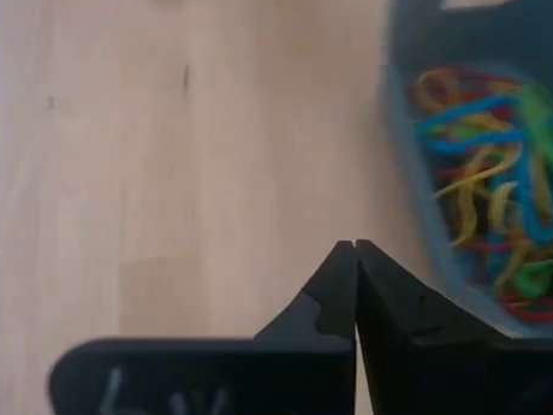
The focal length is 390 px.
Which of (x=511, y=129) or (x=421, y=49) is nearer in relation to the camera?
(x=511, y=129)

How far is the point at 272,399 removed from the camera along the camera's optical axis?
1.41 inches

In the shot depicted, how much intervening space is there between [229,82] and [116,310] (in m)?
0.162

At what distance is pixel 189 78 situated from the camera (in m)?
0.274

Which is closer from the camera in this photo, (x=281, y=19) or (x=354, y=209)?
(x=354, y=209)

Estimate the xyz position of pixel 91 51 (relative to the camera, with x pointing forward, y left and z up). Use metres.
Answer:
(0.279, 0.126, 0.108)

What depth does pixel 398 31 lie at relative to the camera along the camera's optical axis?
216 millimetres

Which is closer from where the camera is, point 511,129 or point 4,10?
point 511,129

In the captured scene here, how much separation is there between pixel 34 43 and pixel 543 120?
0.339 meters

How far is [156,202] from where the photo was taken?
24.3cm

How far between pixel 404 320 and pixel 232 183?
193 mm

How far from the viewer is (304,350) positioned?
1.37 inches

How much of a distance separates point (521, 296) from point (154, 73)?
0.271 m

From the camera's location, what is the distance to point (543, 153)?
0.212 metres

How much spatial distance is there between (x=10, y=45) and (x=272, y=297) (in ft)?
0.807

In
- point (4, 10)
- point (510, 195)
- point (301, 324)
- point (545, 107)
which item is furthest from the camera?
point (4, 10)

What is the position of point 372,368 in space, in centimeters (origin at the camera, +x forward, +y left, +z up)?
(7.9, -2.0, -3.3)

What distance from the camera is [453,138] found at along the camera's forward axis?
0.742 ft

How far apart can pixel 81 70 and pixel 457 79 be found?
0.258 meters

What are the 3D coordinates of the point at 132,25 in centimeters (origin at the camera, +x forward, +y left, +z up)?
(28.7, 10.2, 13.0)

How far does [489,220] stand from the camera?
0.687ft

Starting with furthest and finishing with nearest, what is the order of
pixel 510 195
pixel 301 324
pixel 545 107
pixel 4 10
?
pixel 4 10 → pixel 545 107 → pixel 510 195 → pixel 301 324

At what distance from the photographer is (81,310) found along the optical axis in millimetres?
221
